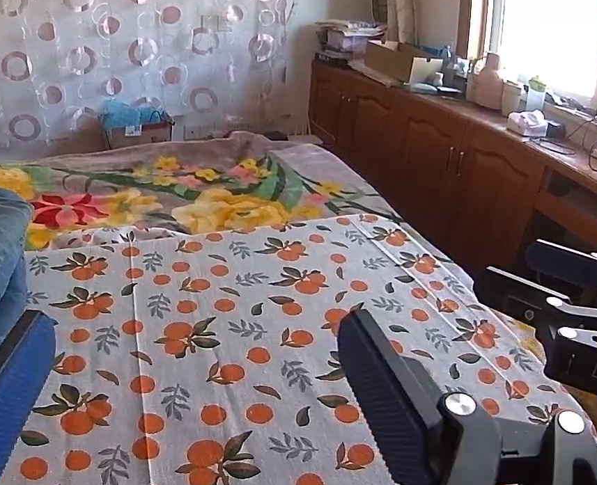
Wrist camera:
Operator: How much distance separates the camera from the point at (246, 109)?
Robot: about 221.7 cm
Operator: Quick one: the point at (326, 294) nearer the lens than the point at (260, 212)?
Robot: yes
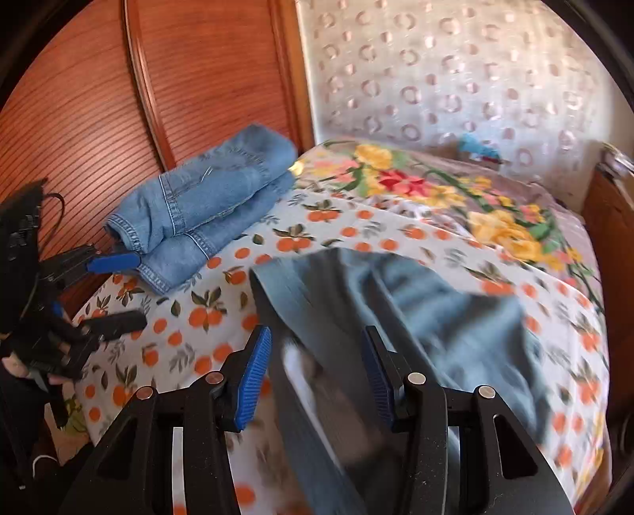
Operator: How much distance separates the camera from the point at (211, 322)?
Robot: about 23.8 cm
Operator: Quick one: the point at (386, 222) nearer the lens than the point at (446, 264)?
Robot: no
